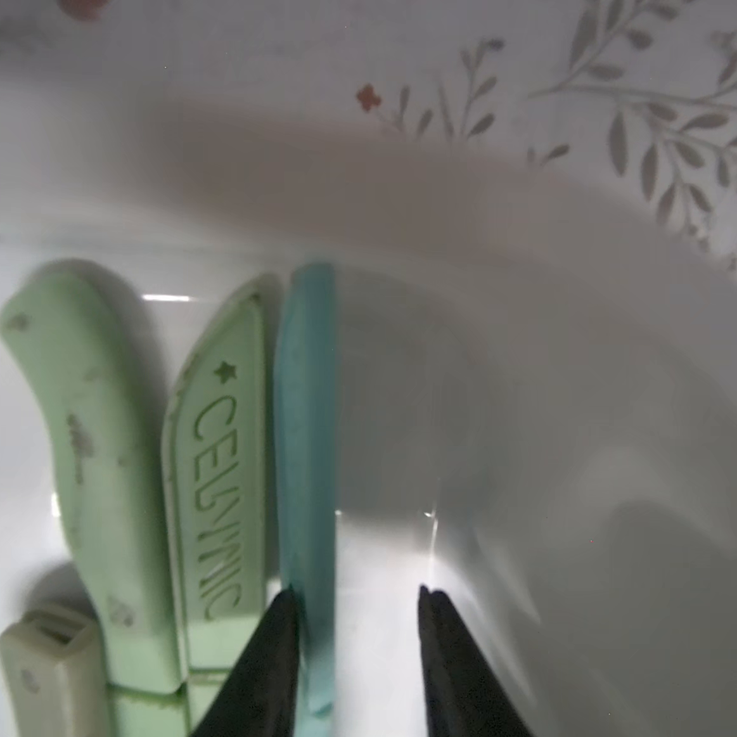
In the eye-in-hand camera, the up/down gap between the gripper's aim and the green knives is 46 mm up.
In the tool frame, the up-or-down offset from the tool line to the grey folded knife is 3 mm down.
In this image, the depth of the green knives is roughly 75 mm.
